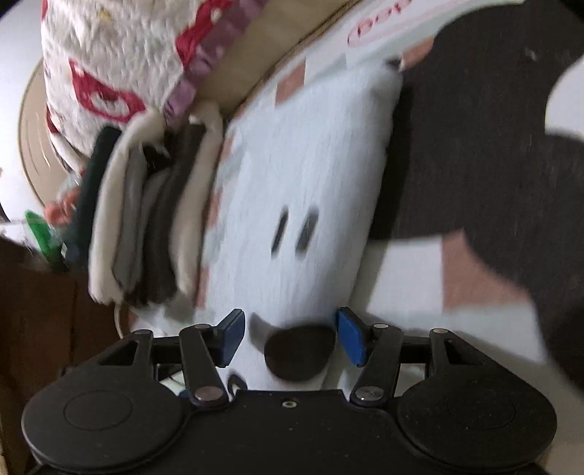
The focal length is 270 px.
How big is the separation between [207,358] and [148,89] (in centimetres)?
54.1

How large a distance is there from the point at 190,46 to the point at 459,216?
1.501 ft

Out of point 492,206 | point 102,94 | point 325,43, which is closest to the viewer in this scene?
point 492,206

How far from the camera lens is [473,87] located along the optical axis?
11.2 cm

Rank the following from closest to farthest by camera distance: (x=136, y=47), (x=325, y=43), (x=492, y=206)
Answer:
(x=492, y=206) < (x=325, y=43) < (x=136, y=47)

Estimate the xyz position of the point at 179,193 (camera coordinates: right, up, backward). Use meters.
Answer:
(-0.188, 0.106, -0.437)

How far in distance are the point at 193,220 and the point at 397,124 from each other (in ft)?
1.214

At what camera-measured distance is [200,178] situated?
1.519 feet

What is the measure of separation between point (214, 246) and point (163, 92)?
1.069 ft

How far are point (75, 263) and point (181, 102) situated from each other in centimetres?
34.9

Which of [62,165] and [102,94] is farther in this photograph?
[62,165]

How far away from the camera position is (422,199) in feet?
0.447

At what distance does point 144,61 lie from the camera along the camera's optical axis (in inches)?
14.03

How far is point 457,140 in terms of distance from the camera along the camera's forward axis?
121 millimetres

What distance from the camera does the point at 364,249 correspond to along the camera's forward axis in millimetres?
164

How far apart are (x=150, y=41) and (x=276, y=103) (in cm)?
27.5

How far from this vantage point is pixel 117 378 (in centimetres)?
5.5

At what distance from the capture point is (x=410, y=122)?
5.94 inches

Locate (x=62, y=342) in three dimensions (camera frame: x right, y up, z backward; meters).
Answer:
(-0.646, -0.251, -0.544)

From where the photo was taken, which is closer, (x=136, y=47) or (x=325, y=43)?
(x=325, y=43)

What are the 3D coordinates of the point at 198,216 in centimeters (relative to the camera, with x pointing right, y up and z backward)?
(-15.6, 6.7, -45.3)

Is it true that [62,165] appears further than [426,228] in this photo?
Yes

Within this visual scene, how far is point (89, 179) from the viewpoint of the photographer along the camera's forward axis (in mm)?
352
